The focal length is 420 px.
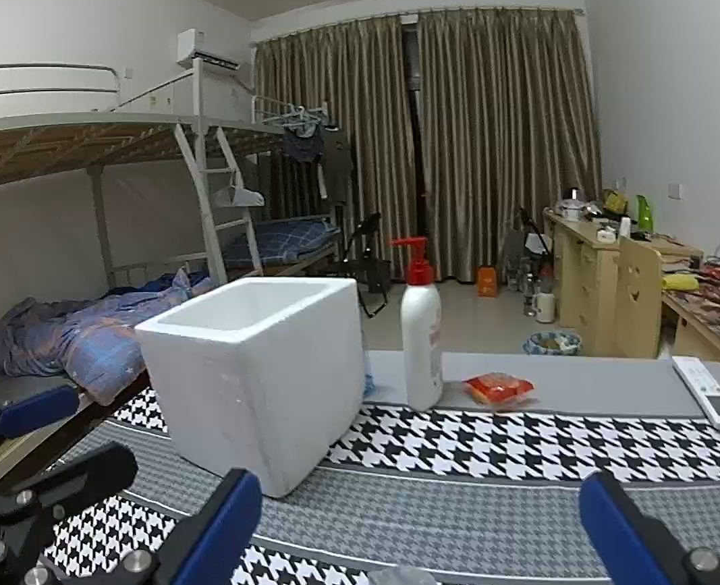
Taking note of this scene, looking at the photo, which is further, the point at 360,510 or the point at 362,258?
the point at 362,258

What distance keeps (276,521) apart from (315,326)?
180 mm

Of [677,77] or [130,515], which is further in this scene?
[677,77]

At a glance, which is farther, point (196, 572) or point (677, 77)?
point (677, 77)

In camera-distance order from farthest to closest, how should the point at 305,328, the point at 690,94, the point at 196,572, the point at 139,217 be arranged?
1. the point at 139,217
2. the point at 690,94
3. the point at 305,328
4. the point at 196,572

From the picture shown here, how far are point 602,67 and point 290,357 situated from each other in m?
3.761

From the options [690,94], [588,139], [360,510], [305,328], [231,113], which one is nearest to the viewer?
[360,510]

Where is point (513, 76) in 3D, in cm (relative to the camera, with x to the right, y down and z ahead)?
(130.3, -205.0, 326.1)

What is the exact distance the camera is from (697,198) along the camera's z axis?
1.467 metres

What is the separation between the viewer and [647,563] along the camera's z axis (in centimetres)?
5.5

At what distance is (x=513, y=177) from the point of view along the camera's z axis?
11.573ft

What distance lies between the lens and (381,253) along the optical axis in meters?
4.101

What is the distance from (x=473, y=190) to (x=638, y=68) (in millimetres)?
1915

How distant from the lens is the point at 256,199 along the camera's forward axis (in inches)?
84.98

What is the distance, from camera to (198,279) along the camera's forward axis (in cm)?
207.7

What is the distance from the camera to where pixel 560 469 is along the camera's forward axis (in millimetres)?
330

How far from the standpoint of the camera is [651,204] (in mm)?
2070

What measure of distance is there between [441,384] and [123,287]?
8.170 ft

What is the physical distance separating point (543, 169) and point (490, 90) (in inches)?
35.12

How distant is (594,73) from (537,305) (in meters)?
2.357

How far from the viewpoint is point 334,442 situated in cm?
42.6

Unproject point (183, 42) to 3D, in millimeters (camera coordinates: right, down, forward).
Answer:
(-1580, -2197, 2859)

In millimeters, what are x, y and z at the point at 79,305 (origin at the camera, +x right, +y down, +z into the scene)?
(-1541, 3, 1883)
